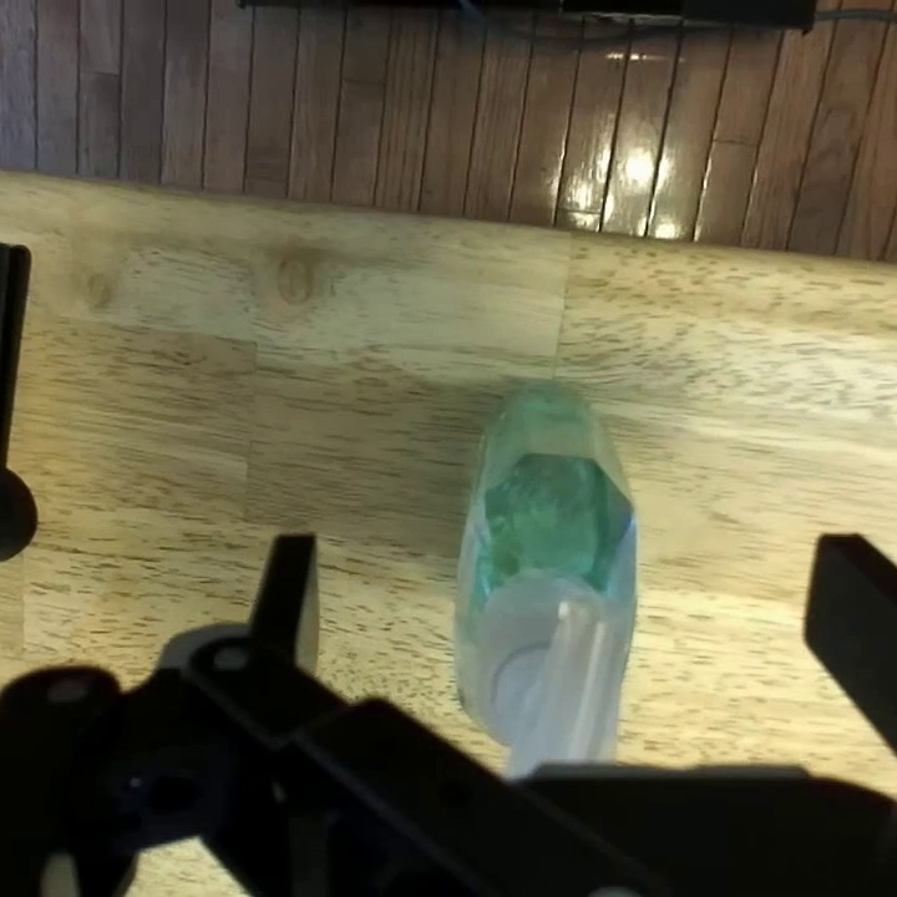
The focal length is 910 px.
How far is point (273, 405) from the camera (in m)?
0.308
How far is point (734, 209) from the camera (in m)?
1.126
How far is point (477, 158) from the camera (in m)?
1.145
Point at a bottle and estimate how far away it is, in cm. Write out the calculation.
Position in the image: (551, 525)
Opposite edges: (458, 574), (637, 586)
Size in the image = √((637 − 458)² + (586 − 574)²) = 179 px
Real size ≈ 3.7 cm
Depth = focal length × real size ÷ size in the image = 910 × 3.7 ÷ 179 = 18.8 cm
